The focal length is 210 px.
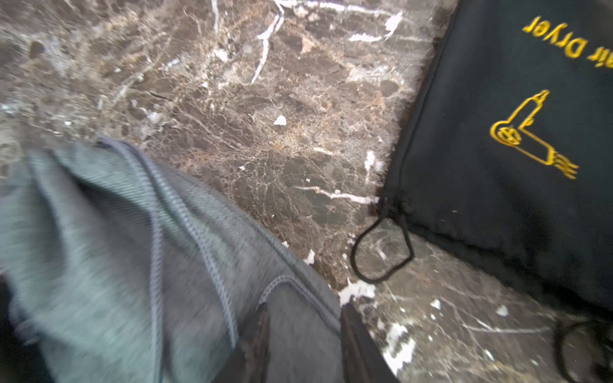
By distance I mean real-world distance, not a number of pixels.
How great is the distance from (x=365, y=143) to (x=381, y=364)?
0.514ft

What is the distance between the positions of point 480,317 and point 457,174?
0.348ft

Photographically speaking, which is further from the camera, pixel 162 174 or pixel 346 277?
pixel 346 277

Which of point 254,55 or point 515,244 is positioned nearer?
point 515,244

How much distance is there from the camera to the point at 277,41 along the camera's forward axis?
20.2cm

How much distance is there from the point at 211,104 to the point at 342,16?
148 mm

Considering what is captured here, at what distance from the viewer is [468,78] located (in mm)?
178

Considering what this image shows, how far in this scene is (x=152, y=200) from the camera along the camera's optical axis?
0.097m

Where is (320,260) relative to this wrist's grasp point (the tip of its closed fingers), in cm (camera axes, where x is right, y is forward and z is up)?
(1.2, 7.8, -0.1)

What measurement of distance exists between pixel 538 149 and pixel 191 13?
0.332 metres

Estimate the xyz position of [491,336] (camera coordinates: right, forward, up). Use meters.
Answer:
(0.145, 0.166, -0.104)

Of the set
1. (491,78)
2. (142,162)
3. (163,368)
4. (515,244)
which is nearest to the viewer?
(163,368)

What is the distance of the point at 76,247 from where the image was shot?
82 mm

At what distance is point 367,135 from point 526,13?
0.519 ft

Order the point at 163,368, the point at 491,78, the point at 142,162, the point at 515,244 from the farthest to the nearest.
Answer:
1. the point at 491,78
2. the point at 515,244
3. the point at 142,162
4. the point at 163,368

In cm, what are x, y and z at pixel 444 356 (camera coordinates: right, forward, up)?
(10.8, 16.4, -11.7)

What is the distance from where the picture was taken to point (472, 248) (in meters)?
0.166

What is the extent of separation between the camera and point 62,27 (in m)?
0.203

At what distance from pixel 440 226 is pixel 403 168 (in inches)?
1.96

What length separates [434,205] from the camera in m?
0.167

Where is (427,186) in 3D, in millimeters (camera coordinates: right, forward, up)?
(97, 169, 4)

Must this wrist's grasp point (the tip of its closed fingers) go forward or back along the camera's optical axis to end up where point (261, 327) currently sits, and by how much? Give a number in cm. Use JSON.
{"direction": "back", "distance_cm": 1.8}

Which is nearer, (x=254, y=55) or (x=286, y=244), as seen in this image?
(x=286, y=244)

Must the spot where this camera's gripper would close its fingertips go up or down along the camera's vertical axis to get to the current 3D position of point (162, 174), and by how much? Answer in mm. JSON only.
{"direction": "up", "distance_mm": 58}

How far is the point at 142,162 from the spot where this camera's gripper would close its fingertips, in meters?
0.100

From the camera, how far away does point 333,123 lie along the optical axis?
19.1 centimetres

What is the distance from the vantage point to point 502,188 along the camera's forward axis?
0.172m
